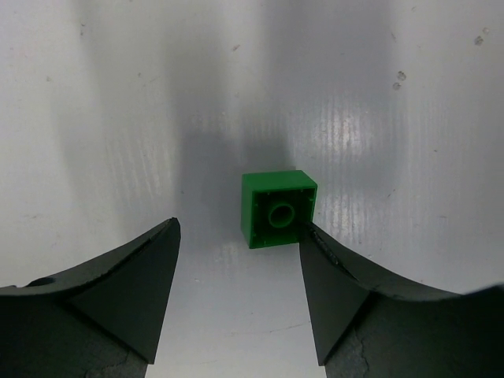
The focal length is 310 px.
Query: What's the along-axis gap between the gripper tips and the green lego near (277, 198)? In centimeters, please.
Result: 1.0 cm
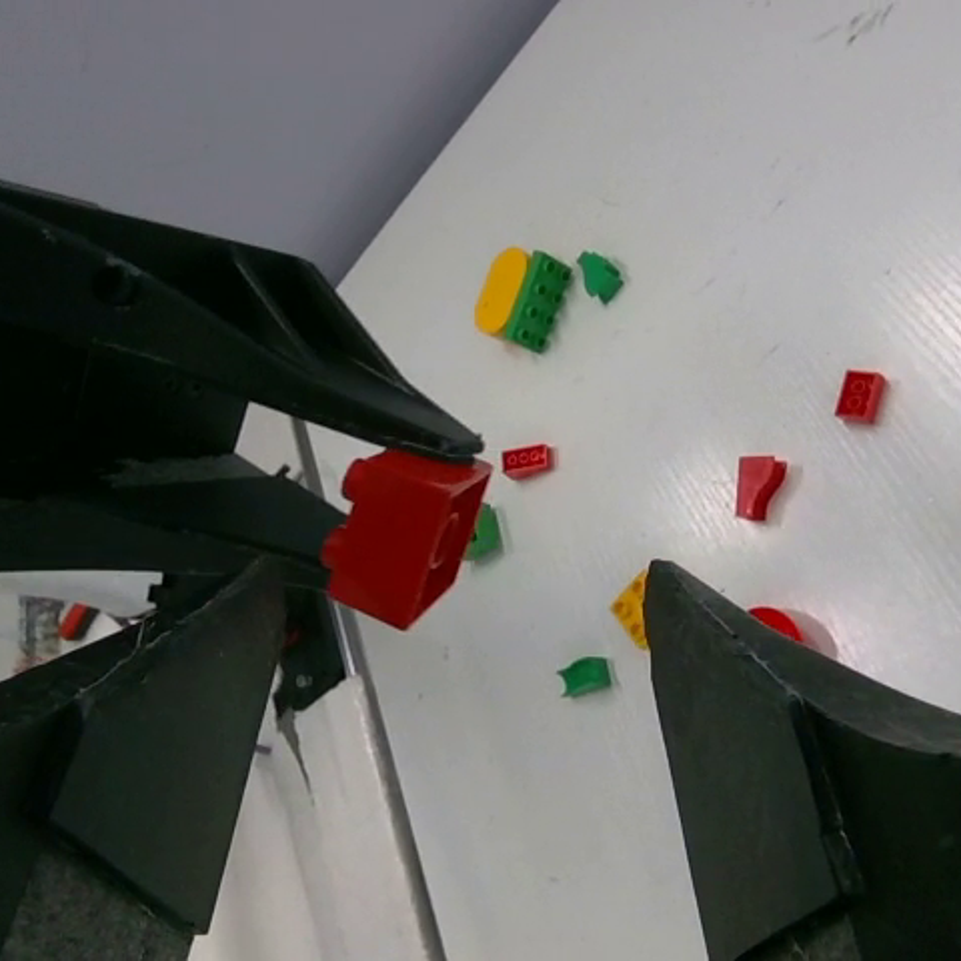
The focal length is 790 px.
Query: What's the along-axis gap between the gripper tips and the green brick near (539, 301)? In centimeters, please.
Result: 35.3 cm
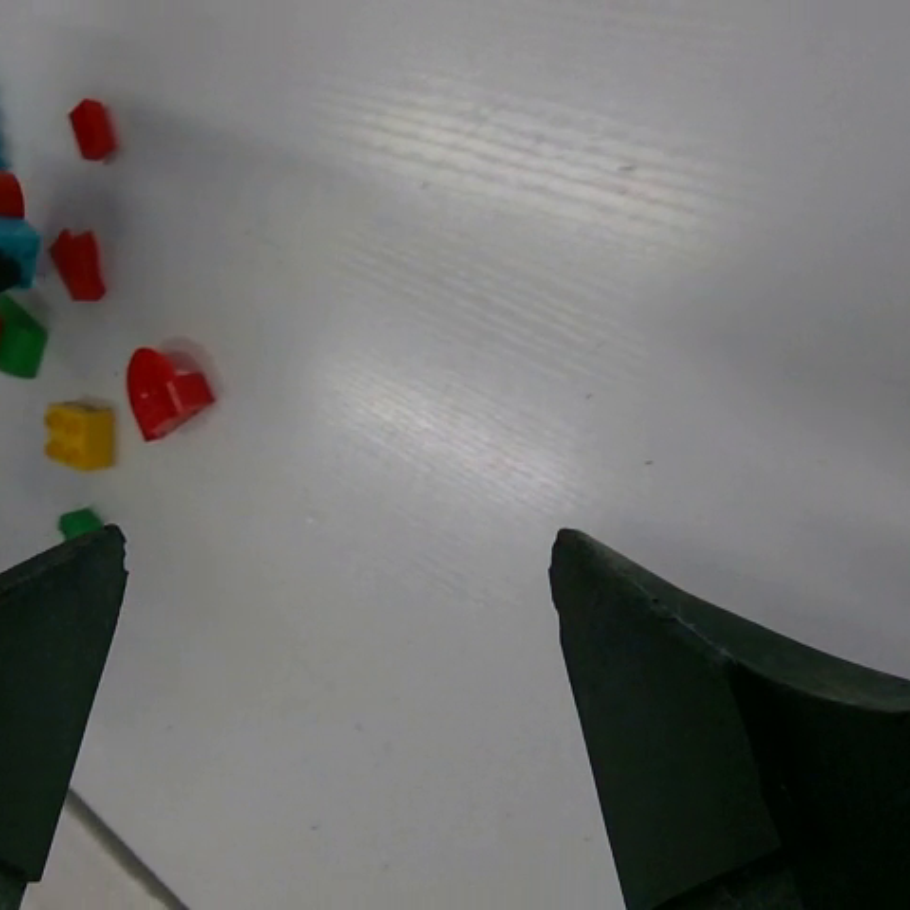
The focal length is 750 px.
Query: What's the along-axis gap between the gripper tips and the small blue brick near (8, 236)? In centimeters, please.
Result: 22.9 cm
